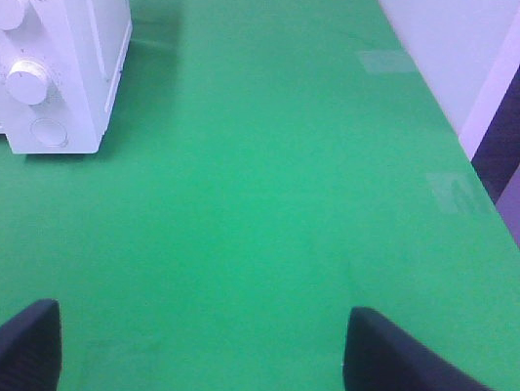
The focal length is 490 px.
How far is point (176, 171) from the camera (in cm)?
52.3
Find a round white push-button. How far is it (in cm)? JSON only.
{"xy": [48, 130], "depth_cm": 49.6}
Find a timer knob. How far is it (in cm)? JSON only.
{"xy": [28, 83], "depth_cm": 44.0}
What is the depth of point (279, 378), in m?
0.369
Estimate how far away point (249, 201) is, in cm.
49.3
